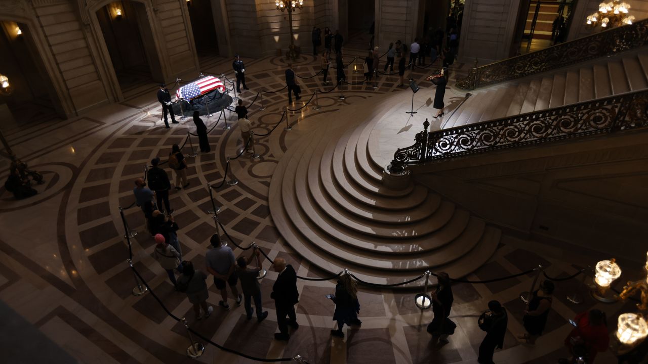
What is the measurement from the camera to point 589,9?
1373cm

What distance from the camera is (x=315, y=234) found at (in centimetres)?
796

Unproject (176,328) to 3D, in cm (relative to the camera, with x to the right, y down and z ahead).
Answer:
(-251, 249, 626)

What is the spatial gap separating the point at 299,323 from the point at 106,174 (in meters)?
7.52

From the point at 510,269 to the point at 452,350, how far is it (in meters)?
2.47

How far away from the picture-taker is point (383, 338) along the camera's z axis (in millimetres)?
6059

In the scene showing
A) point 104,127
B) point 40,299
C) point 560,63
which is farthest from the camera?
point 104,127

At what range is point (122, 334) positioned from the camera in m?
6.14

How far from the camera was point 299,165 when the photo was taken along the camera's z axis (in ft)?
33.0

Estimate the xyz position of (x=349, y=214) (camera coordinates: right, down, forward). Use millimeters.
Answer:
(553, 720, 8133)

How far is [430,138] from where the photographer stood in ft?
26.2

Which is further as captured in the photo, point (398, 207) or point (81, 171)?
point (81, 171)

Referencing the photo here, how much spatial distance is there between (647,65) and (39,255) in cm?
1423

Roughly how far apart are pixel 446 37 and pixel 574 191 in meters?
14.6

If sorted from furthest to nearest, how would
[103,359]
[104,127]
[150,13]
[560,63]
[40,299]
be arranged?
1. [150,13]
2. [104,127]
3. [560,63]
4. [40,299]
5. [103,359]

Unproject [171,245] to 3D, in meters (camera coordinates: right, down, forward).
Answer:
(-2.71, 1.14, 6.55)

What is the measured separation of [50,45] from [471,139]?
1386 cm

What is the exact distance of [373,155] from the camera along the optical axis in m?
9.20

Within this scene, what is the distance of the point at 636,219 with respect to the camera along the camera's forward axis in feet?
22.7

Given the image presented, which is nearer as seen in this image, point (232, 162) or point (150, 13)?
point (232, 162)

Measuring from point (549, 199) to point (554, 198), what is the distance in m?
0.09

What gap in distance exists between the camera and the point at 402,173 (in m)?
8.30

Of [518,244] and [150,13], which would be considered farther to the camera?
[150,13]
